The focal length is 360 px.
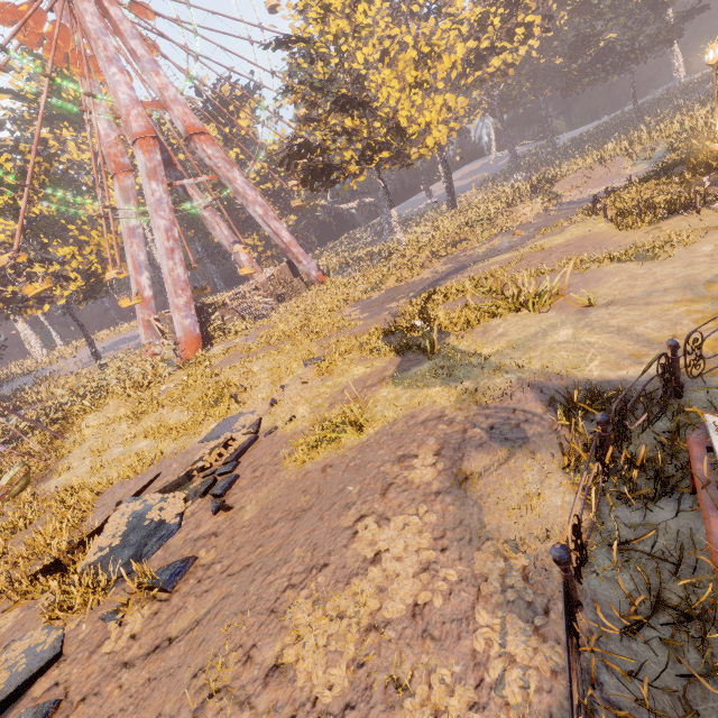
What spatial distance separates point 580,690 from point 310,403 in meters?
8.61

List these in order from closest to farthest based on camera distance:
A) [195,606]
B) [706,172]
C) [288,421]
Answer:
1. [195,606]
2. [288,421]
3. [706,172]

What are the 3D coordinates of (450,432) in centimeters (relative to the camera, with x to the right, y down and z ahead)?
(166, 134, 654)

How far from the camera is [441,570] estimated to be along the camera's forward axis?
4105 millimetres

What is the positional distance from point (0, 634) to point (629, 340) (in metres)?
13.3

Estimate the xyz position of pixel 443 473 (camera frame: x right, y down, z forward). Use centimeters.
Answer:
(132, 179, 559)

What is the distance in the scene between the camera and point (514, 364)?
25.6 feet

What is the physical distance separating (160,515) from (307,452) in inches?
145

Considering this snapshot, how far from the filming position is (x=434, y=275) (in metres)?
23.4

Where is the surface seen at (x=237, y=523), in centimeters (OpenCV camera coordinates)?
(-237, 320, 699)

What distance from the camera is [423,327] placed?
12.0 meters

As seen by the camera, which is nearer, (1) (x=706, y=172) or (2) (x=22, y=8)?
(1) (x=706, y=172)

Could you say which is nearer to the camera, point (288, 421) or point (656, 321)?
point (656, 321)

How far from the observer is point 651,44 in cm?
4506

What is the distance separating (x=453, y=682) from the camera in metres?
3.15

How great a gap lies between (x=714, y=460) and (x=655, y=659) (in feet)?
8.12

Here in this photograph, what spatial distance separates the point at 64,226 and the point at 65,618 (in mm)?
54305

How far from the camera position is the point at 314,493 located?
6.93m

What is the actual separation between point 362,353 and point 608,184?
28.8 meters

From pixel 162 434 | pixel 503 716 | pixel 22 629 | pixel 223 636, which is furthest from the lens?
pixel 162 434

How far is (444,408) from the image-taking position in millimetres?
7461

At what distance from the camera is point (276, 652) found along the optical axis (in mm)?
4004

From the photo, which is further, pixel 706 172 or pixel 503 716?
pixel 706 172
